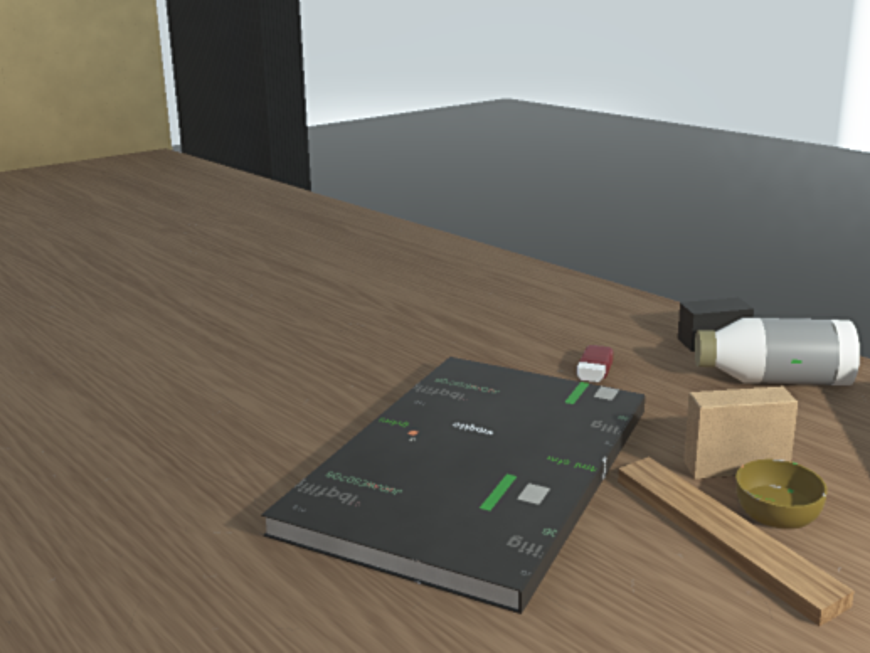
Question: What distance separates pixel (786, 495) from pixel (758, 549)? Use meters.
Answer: 0.077 metres.

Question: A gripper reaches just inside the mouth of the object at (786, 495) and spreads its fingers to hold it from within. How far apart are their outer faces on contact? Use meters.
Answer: 0.052 metres.

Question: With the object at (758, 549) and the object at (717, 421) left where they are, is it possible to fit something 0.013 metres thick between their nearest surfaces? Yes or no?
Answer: Yes.

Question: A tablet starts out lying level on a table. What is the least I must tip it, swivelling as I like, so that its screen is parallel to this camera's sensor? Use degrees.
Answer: 67 deg.

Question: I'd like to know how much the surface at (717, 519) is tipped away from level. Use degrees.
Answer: 0 deg.

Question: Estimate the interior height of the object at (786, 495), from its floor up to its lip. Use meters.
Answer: 0.017 metres.

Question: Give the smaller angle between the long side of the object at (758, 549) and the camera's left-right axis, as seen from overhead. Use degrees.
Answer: 61 deg.

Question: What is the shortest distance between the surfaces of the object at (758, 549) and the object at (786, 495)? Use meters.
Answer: 0.012 metres.

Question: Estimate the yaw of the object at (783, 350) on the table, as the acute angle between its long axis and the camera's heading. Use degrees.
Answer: 82 deg.

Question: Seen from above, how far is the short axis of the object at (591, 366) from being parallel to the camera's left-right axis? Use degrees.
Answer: 21 deg.

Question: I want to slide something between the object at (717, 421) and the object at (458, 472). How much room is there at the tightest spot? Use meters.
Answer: 0.044 metres.

